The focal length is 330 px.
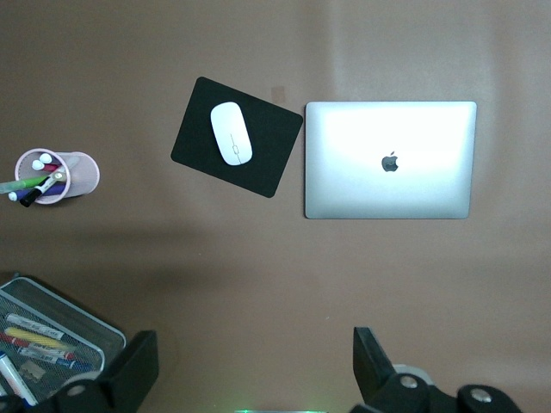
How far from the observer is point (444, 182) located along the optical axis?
0.61 m

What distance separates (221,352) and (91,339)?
0.24 metres

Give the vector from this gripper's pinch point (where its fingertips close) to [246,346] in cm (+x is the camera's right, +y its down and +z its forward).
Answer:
(-5.3, 21.3, 50.8)

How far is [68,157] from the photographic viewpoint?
574 mm

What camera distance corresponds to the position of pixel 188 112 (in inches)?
23.97

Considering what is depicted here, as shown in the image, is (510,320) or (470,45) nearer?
(470,45)

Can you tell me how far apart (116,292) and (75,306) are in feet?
0.25

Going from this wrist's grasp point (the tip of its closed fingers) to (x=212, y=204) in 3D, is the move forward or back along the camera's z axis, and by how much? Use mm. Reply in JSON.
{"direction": "forward", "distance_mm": 469}

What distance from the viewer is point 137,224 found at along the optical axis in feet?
2.11

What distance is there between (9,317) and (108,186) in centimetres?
30.8

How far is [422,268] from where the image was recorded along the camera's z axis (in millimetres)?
637

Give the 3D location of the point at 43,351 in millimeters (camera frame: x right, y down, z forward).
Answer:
(-455, 274, 640)

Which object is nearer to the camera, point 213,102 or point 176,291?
point 213,102

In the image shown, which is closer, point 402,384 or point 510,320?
point 402,384

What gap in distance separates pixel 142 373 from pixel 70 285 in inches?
25.58

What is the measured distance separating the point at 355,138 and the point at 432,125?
0.453 feet

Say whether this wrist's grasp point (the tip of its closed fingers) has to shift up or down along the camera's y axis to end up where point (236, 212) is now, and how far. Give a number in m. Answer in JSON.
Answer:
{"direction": "up", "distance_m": 0.059}

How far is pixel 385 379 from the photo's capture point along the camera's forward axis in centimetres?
11.2

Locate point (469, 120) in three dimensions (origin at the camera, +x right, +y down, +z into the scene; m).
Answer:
(0.340, -0.159, 0.588)

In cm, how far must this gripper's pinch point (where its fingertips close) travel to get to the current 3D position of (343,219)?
48.5

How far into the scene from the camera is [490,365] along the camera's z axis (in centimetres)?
66.0

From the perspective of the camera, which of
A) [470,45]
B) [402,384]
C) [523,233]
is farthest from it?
[523,233]

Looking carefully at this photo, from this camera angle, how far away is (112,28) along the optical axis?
0.59m

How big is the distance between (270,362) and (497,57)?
70.9cm

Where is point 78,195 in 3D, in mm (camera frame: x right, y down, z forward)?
(-384, -28, 638)

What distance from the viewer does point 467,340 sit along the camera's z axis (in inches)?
25.76

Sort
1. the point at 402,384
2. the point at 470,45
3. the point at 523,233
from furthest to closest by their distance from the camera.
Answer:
the point at 523,233 > the point at 470,45 > the point at 402,384
